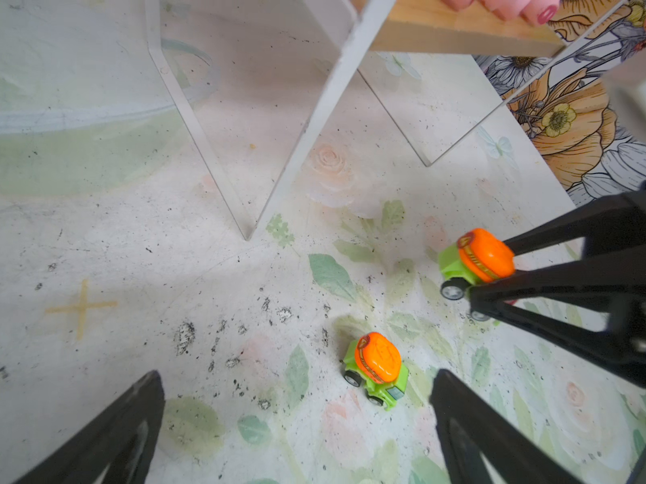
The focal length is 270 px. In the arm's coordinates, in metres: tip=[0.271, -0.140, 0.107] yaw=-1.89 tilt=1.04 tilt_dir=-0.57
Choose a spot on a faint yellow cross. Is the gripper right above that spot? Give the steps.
Faint yellow cross: pixel (79, 308)
Where the gripper would land: (237, 396)
Offset right in the picture ~ -0.097 m
Offset up in the picture ~ 0.043 m
Picture right, in the arm's axes = (cos(yaw), sin(yaw)) = (cos(-1.89), sin(-1.89)) = (-0.314, -0.949)
Picture up, in the arm's axes = (-sin(yaw), cos(yaw)) = (0.949, -0.314)
Move = offset right * picture right + offset up * picture up = -0.097 * (-0.314, -0.949) + 0.043 * (0.949, -0.314) = (0.071, 0.079) m
Goal = tip + move = (0.271, -0.140) + (0.071, 0.079) = (0.342, -0.061) m
Distance to move = sqrt(0.071**2 + 0.079**2) = 0.106 m
Lined up (within 0.02 m)? 0.106 >= 0.02, so no
